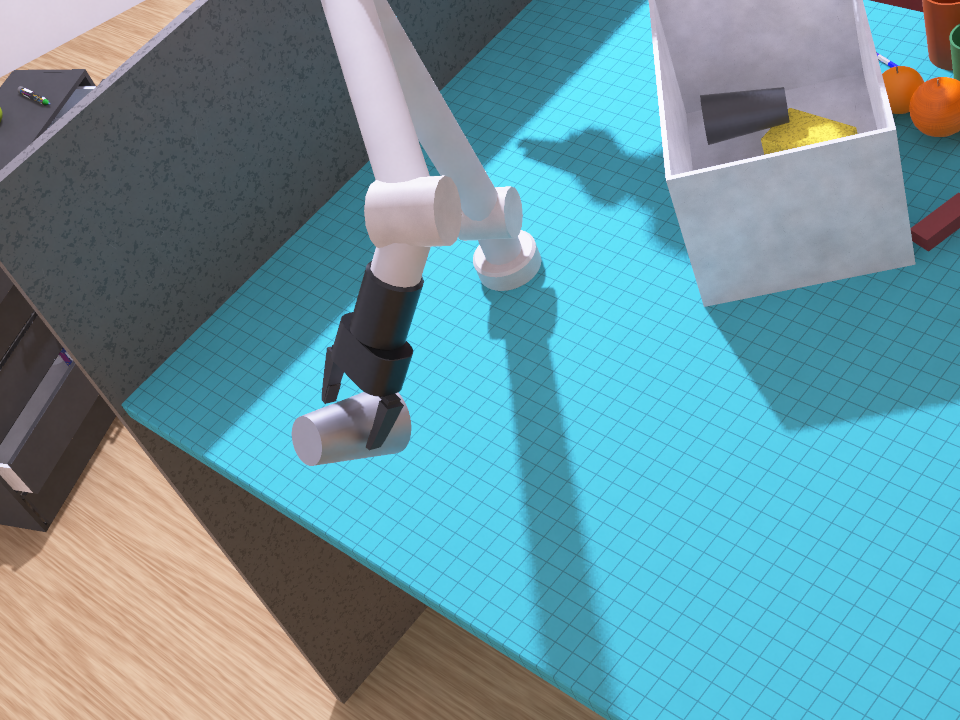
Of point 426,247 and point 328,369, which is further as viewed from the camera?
point 328,369

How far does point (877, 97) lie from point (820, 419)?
16.04 inches

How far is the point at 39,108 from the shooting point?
3.19 meters

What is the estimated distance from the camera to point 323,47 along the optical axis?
215.1 centimetres

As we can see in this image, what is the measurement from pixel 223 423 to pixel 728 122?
30.73 inches

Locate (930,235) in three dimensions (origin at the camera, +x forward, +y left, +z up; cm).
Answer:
(182.2, -54.5, 15.1)

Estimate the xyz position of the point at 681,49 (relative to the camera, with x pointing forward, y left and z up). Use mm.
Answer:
(2050, -274, 423)

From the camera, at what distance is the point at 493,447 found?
6.054 feet

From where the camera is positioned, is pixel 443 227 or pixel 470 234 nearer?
pixel 443 227

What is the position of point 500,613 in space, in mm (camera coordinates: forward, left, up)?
(1684, -23, -284)

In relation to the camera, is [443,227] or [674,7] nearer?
[443,227]

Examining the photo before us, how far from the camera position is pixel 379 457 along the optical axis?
1893 millimetres

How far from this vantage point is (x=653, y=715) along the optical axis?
154.4cm

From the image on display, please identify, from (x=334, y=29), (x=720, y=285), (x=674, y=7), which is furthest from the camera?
(x=674, y=7)

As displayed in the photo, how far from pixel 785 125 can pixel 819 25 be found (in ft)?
0.48

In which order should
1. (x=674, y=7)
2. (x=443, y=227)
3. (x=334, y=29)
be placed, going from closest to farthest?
(x=443, y=227) → (x=334, y=29) → (x=674, y=7)

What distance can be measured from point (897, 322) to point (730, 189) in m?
0.26

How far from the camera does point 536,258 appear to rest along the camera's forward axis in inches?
79.08

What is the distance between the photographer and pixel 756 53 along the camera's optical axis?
6.735 feet

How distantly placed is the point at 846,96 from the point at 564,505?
728 mm

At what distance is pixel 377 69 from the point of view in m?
1.50

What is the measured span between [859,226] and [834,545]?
0.40 metres

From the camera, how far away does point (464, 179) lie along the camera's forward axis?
6.121ft
